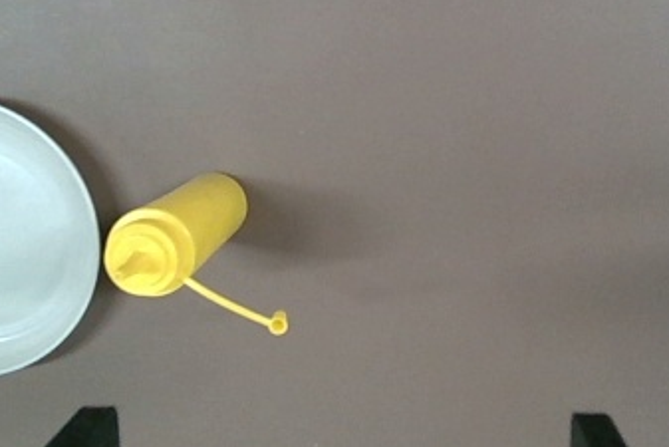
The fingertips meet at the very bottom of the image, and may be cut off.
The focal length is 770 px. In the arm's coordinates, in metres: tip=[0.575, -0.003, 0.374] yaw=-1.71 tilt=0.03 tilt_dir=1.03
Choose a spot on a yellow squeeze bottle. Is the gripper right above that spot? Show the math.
Yellow squeeze bottle: pixel (161, 241)
Going straight down, the gripper lands at: (394, 179)
Error right in the picture: about -0.118 m
Error up in the picture: about -0.010 m
Picture right, in the arm's axes = (cos(yaw), sin(yaw)) = (cos(-1.71), sin(-1.71)) = (-0.139, -0.990)
Picture up, in the arm's axes = (-sin(yaw), cos(yaw)) = (0.990, -0.139)
Move = error right * picture right + error up * picture up = -0.118 * (-0.139, -0.990) + (-0.010) * (0.990, -0.139) = (0.007, 0.118) m
Goal = tip + move = (0.575, -0.003) + (0.007, 0.118) = (0.582, 0.115) m
Distance to move = sqrt(0.007^2 + 0.118^2) = 0.118 m
Lined up (within 0.02 m)? 0.118 >= 0.02, so no
